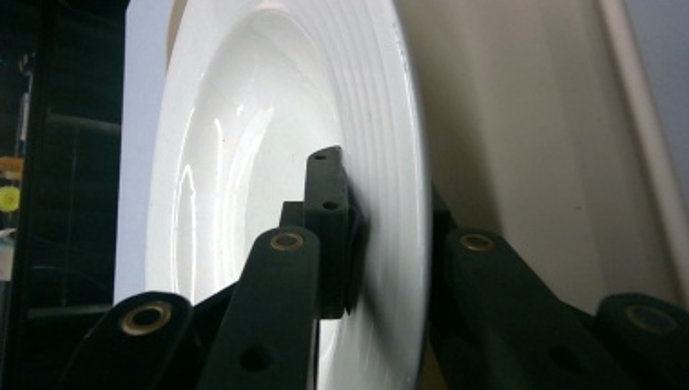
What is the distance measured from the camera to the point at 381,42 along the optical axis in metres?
0.08

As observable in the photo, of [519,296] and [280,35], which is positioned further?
[280,35]

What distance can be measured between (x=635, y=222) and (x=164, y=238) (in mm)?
231

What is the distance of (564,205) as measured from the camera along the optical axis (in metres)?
0.09

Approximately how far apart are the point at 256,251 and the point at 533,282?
0.05 meters

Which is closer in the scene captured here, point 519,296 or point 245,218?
point 519,296

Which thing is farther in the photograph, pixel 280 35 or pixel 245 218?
pixel 245 218

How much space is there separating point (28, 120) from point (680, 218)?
1503mm

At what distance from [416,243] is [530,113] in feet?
0.16

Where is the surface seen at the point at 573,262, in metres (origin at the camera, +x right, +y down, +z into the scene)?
(0.049, 0.014, 0.085)

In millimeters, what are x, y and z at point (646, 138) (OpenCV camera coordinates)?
(58, -11, 77)

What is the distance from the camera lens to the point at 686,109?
72mm

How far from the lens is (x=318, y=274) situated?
2.72 inches

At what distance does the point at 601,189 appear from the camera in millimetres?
83

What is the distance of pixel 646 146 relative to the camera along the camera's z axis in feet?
0.25

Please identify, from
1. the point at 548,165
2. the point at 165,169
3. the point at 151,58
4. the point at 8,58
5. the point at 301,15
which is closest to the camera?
the point at 548,165

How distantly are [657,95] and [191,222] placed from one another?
0.701 feet

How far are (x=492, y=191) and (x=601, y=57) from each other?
0.121 feet

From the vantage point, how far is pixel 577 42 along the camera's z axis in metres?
0.09

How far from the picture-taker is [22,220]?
1079 mm

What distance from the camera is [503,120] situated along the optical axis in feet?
0.33

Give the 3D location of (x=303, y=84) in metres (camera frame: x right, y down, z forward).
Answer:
(-0.017, -0.046, 0.163)

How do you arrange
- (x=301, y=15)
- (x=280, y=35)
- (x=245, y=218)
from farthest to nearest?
(x=245, y=218) → (x=280, y=35) → (x=301, y=15)
